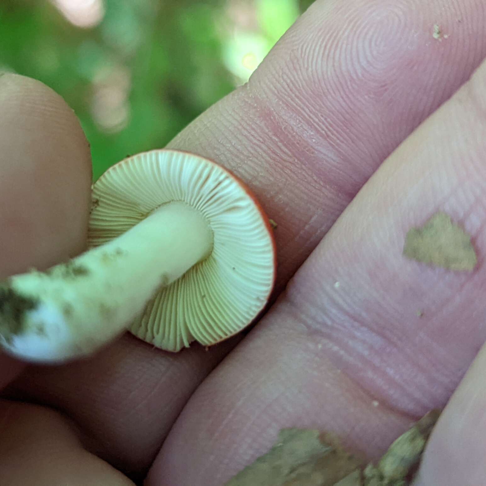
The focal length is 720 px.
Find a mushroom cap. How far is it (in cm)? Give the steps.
Position in the image: (214, 275)
Edges: (142, 153), (239, 330)
Span in pixels = √((239 - 142)² + (330 - 153)²) = 202 px
Real span ≈ 2.1 cm
Distance from the camera = focal length · real span / span in pixels = 720 · 2.1 / 202 = 7.5 cm
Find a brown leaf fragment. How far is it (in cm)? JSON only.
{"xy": [441, 245], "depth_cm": 6.7}
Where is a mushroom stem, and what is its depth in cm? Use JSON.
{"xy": [93, 288], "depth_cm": 6.3}
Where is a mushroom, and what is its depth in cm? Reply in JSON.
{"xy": [143, 266], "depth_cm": 6.7}
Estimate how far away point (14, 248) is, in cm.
6.4
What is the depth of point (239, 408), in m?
0.07
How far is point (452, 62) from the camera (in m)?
0.07
